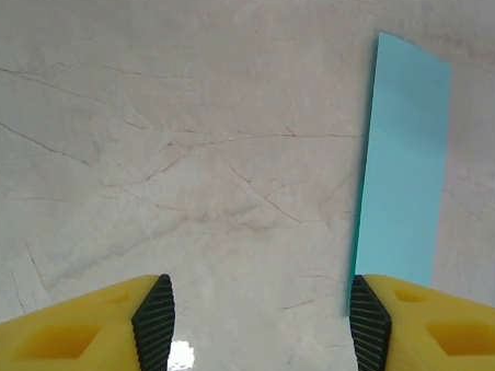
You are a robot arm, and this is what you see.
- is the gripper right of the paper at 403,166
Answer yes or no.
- No
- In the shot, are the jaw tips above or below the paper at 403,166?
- Below
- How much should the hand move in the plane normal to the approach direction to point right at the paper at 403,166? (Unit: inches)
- Right 4.1in / down 3.3in
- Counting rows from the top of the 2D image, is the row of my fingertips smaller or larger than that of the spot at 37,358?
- Smaller
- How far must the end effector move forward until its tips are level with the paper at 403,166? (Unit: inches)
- 7.9in
